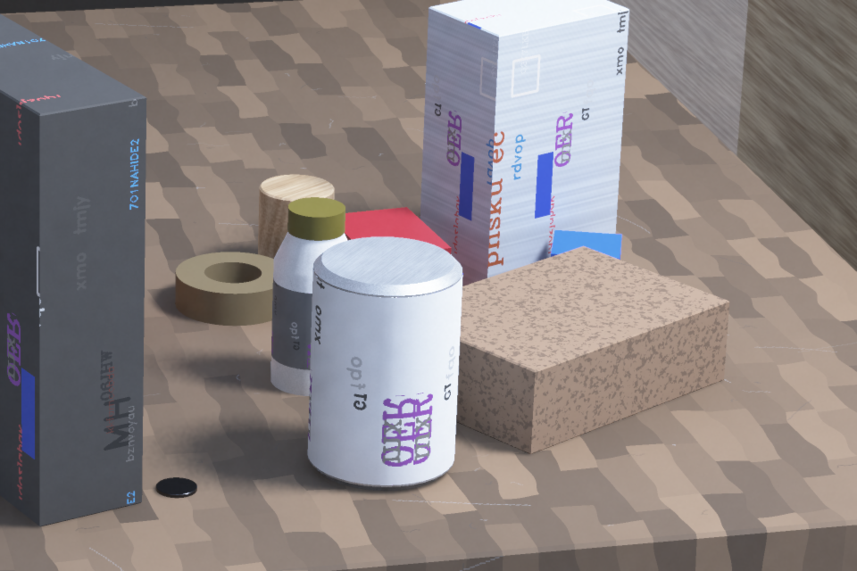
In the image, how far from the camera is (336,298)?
179.7cm

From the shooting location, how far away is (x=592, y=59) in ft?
6.74

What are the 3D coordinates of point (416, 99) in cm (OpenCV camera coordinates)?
(-0.8, -12.1, 239.6)

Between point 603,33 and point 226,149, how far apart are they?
33.0 centimetres

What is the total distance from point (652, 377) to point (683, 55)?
3.70 meters

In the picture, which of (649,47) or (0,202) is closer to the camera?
(0,202)

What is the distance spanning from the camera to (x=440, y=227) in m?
2.08

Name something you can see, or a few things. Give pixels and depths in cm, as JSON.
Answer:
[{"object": "coin", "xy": [176, 487], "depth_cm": 181.8}]

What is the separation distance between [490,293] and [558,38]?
0.17 metres

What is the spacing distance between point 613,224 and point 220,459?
34.9 cm

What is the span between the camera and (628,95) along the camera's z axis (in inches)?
95.25

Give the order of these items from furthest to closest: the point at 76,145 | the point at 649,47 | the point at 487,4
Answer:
1. the point at 649,47
2. the point at 487,4
3. the point at 76,145

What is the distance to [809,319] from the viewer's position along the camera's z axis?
2.06m

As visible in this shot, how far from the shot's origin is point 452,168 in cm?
206.2

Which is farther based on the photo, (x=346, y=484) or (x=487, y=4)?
(x=487, y=4)

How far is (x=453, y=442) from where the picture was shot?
1844 mm

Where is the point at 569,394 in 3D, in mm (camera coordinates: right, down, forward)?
(72, 56, 1884)

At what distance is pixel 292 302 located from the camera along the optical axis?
191.9 cm
